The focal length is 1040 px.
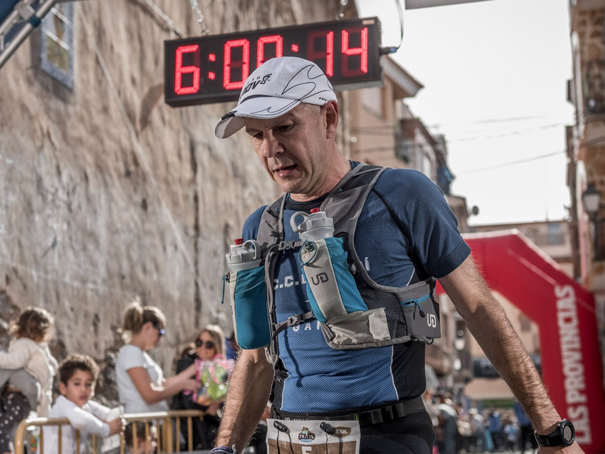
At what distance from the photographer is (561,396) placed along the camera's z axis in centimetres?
2208

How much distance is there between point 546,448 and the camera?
249 centimetres

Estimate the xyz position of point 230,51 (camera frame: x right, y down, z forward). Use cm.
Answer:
(-54, -131, 784)

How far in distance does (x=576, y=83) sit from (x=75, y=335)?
97.9 ft

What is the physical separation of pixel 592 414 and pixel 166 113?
12782mm

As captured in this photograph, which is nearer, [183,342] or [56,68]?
[56,68]

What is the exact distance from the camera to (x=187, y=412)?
25.6ft

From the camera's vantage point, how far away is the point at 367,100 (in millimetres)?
42639

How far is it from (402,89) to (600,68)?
22001mm

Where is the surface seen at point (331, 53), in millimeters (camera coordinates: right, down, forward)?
(211, -1255, 7566)

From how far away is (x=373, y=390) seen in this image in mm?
2567

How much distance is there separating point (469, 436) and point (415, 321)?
122 ft

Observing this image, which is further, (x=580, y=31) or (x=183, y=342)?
(x=580, y=31)

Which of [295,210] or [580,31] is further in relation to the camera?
[580,31]

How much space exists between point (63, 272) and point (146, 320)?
2.05 meters

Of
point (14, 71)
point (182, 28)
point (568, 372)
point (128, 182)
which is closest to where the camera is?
point (14, 71)

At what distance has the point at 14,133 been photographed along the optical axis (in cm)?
897

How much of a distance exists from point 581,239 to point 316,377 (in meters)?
38.8

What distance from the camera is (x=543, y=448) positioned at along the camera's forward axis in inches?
98.8

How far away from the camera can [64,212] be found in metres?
9.87

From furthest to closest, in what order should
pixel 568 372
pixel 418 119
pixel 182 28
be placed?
pixel 418 119
pixel 568 372
pixel 182 28

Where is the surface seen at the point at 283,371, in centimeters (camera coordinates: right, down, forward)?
(-5, 38, 272)

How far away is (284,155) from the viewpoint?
2.74 metres
